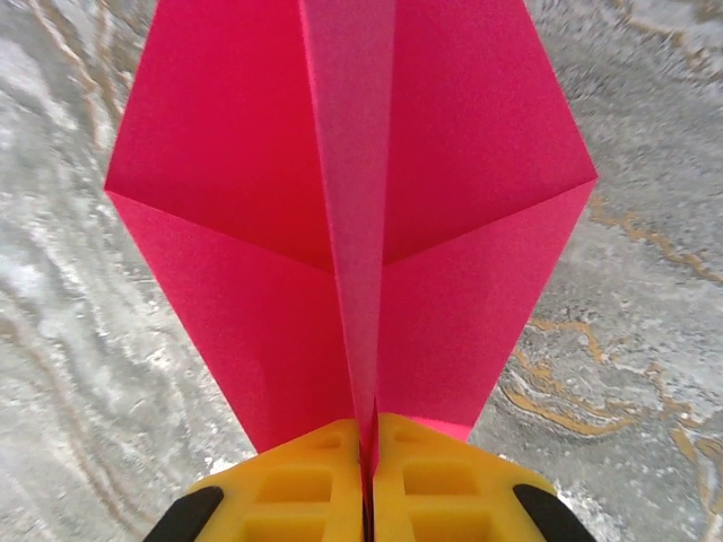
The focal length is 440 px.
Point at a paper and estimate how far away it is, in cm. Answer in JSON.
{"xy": [390, 288], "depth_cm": 9.2}
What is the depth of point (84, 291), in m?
0.126
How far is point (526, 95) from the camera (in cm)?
9.0
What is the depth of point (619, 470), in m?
0.118
